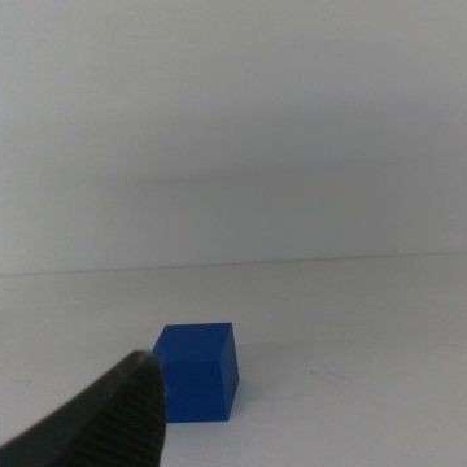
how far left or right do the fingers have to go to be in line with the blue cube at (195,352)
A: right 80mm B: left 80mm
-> B: left 80mm
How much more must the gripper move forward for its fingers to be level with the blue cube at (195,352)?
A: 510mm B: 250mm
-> B: 250mm
